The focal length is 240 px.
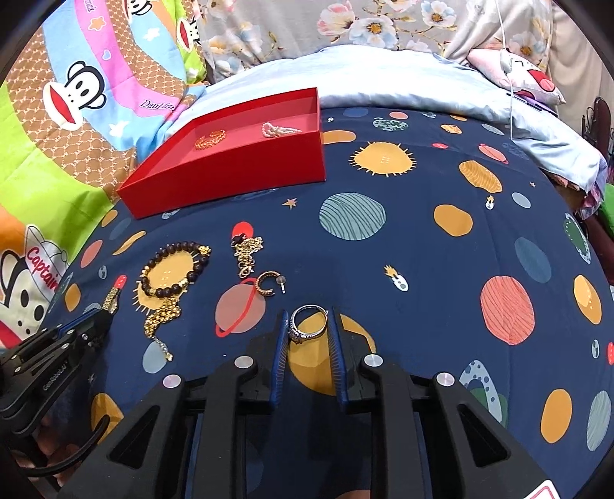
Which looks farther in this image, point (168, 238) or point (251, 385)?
point (168, 238)

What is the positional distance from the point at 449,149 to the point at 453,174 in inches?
2.54

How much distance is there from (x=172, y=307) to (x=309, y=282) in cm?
10.1

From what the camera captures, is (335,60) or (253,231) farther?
(335,60)

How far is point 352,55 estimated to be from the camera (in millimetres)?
719

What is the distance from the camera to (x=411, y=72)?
49.8 cm

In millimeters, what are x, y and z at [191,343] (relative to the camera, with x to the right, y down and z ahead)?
(-75, 54, 132)

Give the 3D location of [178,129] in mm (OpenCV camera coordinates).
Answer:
(-275, -274, 394)

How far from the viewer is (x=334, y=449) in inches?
3.32

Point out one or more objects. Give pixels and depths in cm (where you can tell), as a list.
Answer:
- silver ring [308,324]
- red box [230,180]: 20.4 cm

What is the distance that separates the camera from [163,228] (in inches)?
8.19

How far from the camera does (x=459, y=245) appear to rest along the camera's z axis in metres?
0.143

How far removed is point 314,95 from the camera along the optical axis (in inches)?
12.98

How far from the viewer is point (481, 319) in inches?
4.26

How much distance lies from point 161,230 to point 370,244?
0.645 ft

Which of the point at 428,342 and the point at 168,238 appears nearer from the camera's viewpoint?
the point at 428,342

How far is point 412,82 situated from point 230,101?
0.408 m

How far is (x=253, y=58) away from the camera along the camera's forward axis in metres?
0.840
